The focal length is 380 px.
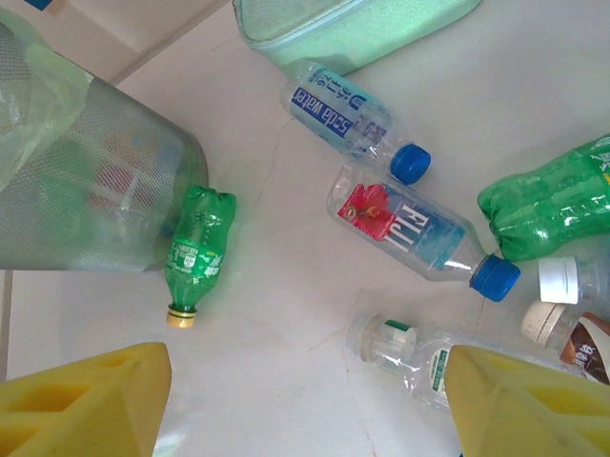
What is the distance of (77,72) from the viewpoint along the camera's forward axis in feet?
1.085

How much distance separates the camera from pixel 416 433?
30.7cm

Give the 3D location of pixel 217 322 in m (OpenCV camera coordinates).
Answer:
(-0.099, 0.109, 0.436)

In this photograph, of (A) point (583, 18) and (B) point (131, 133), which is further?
(B) point (131, 133)

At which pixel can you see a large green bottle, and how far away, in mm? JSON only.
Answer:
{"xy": [552, 200], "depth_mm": 241}

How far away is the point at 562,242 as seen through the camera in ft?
0.808

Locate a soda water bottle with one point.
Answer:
[347,119]

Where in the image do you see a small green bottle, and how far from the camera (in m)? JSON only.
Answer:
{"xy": [195, 250], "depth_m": 0.400}

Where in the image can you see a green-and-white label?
(438,371)

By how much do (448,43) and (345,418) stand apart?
14.30 inches

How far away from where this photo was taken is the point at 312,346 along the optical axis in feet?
1.210

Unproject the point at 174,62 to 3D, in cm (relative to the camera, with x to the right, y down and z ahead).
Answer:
(-19.6, -25.4, 56.8)

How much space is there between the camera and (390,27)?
343 mm

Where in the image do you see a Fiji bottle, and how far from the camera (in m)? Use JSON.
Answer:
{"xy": [416, 233], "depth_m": 0.284}

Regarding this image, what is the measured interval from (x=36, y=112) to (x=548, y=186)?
38.0 centimetres

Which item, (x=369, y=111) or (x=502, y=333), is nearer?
(x=502, y=333)

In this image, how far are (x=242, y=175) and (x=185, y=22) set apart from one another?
0.319 metres

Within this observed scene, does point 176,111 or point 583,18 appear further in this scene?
point 176,111

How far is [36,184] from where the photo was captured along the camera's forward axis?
30.9 centimetres

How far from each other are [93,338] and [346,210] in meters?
0.453

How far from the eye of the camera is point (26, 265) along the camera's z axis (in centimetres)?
36.0

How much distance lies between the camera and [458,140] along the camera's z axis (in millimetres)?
332
